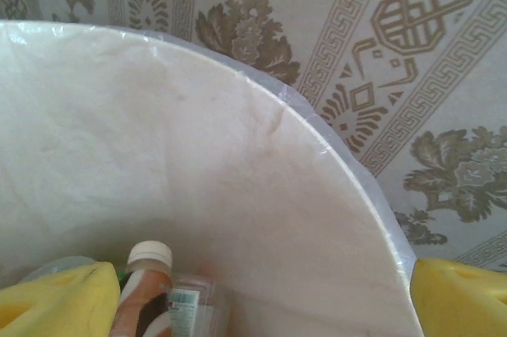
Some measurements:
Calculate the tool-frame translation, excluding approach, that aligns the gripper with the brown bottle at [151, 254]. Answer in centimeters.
left by 8.0, down by 9.9
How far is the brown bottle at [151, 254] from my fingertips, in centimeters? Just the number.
17.3
